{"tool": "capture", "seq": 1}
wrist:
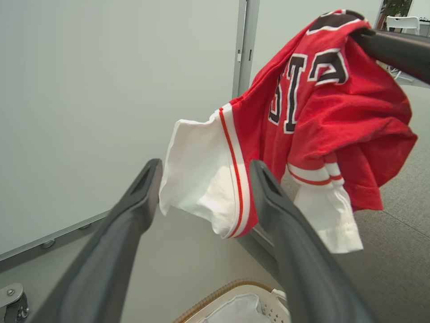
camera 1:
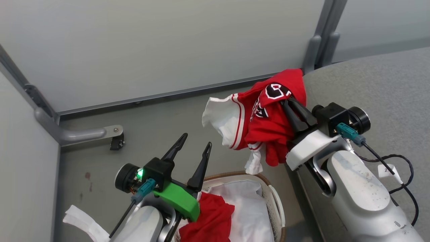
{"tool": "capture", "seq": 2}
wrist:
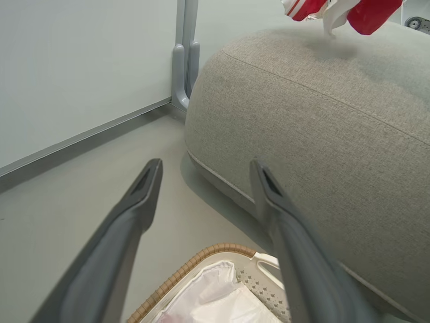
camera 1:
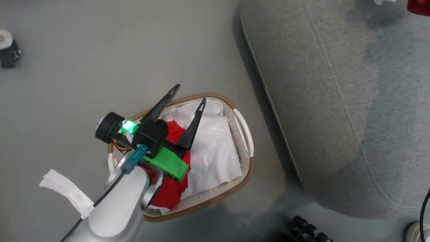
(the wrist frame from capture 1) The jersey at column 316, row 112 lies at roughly 6.1 inches from the camera.
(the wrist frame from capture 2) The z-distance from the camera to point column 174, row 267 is 16.1 inches.
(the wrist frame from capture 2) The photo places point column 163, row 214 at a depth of 18.9 inches.
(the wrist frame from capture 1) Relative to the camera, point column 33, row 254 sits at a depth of 23.1 inches.
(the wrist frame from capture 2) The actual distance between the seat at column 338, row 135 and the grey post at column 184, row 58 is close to 19.9 inches.
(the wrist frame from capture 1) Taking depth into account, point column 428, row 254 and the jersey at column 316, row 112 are 13.2 inches apart.
